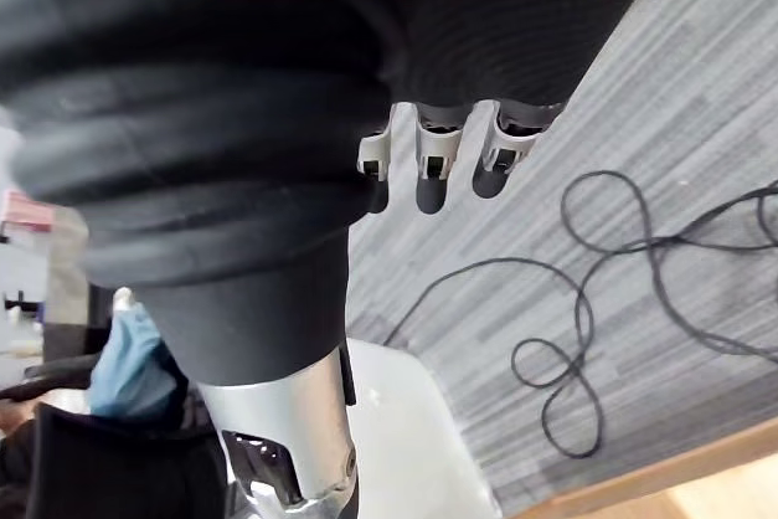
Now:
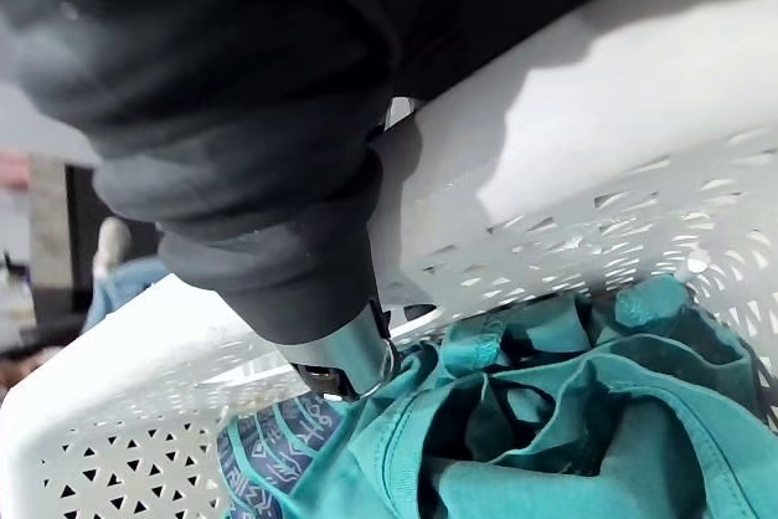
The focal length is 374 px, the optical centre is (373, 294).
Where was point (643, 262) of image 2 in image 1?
out of view
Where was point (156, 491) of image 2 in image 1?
out of view
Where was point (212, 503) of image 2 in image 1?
out of view
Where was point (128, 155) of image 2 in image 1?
moved
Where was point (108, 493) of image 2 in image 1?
out of view
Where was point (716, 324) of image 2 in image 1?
out of view
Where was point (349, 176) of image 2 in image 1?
on the gripper
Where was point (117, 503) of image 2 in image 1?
out of view
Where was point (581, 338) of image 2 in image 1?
out of view
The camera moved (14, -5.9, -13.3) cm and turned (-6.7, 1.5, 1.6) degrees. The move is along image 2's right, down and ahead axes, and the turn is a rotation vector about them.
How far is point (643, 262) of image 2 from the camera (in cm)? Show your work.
Same point in image 1: out of view, so can't triangulate
Depth by eye ≈ 11.9 cm
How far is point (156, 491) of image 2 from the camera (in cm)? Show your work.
Same point in image 1: out of view, so can't triangulate
Depth by eye ≈ 21.4 cm
